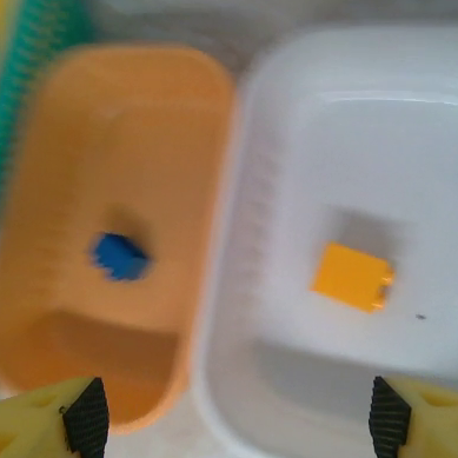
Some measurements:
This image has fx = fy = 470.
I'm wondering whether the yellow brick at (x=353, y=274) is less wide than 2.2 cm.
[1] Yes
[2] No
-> 2
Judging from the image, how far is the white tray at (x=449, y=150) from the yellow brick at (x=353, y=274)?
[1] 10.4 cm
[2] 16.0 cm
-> 1
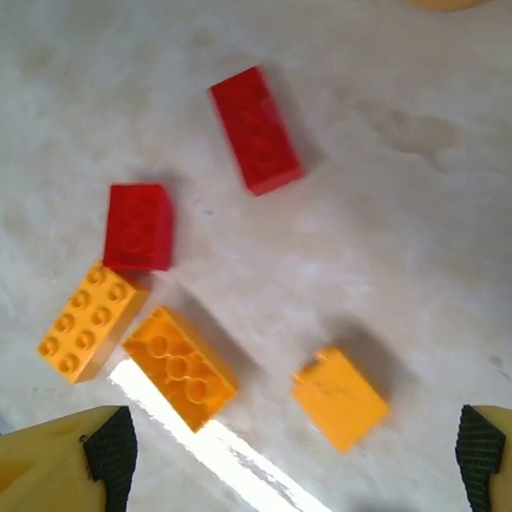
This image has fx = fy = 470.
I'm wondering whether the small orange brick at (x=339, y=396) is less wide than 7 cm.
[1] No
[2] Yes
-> 2
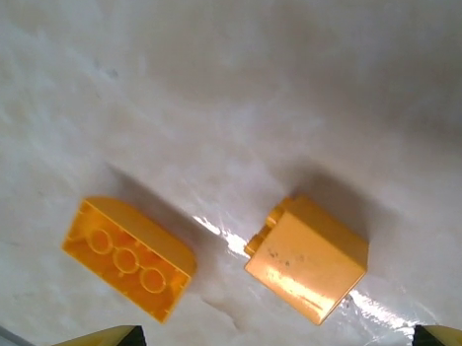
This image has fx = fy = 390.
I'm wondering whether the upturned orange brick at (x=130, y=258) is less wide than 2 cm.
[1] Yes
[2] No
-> 2
